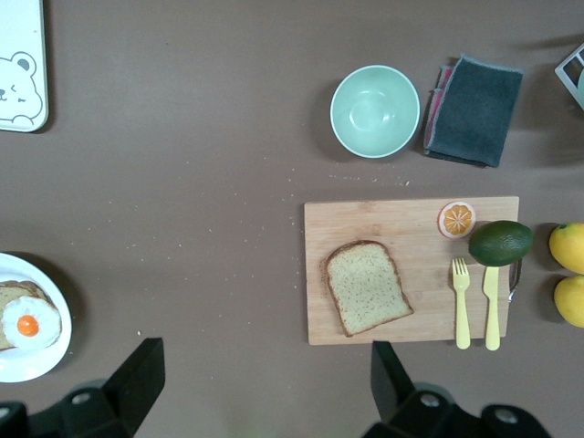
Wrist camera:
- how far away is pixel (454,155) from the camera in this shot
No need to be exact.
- 20 inches
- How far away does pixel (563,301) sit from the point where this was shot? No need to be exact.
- 22 inches
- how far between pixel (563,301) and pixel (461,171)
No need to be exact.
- 10 inches
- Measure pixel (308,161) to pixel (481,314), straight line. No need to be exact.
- 15 inches
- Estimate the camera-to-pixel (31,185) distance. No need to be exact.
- 21 inches
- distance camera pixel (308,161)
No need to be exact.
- 21 inches
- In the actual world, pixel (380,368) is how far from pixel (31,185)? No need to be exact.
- 24 inches
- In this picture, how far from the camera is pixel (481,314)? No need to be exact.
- 22 inches
